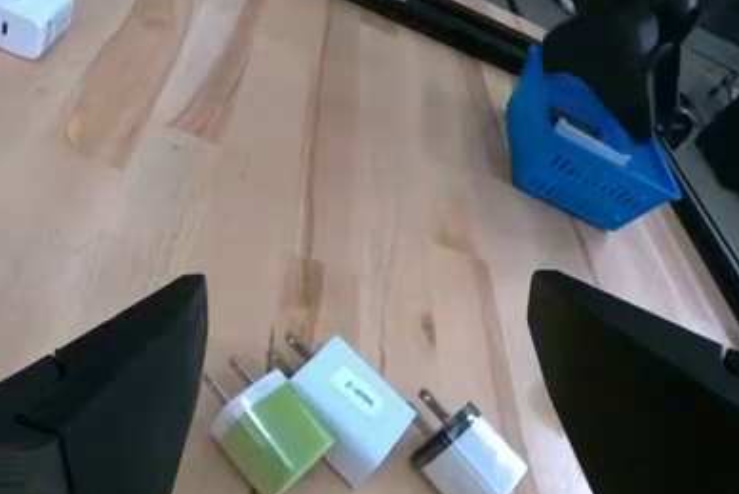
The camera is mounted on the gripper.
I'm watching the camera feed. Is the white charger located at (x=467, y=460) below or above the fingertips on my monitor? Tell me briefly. The white charger located at (x=467, y=460) appears below the fingertips in the image.
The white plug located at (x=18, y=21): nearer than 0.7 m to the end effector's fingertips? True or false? True
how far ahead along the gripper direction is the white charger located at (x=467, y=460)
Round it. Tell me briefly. 0.09 m from the fingertips.
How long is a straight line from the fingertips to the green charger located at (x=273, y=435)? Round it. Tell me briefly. About 0.13 m.
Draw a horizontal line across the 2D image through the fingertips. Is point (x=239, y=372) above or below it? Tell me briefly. In the 2D image, point (x=239, y=372) is below the fingertips.
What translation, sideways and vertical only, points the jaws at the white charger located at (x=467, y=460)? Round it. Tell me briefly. 0.04 m to the right and 0.12 m down, roughly.
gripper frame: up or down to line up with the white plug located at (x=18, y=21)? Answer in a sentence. To aim directly at the white plug located at (x=18, y=21), the end effector must shift, in its own frame, up.
